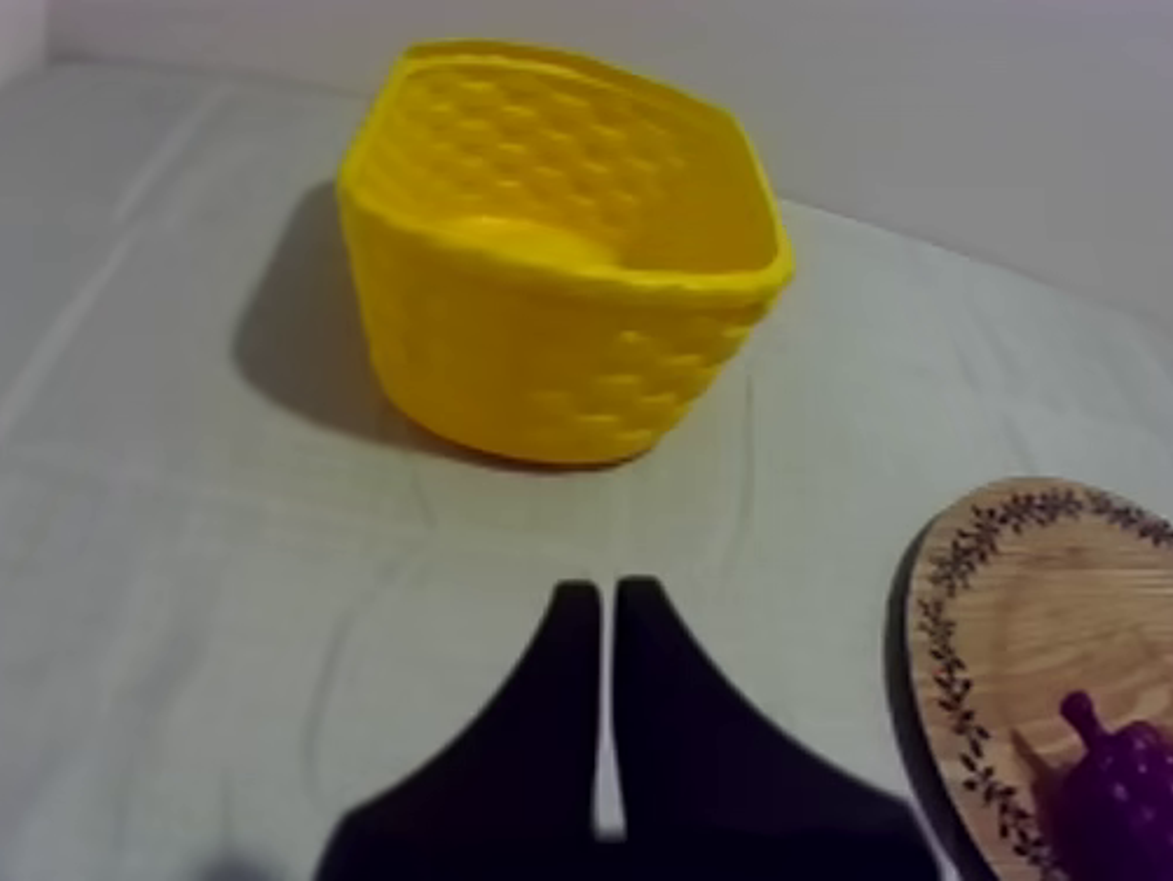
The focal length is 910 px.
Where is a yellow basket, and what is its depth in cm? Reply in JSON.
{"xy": [509, 331], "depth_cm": 34.6}
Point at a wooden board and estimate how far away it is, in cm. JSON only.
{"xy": [1066, 601], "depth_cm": 42.5}
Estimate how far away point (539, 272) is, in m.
0.325
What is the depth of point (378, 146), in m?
0.390
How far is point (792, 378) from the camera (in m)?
0.526
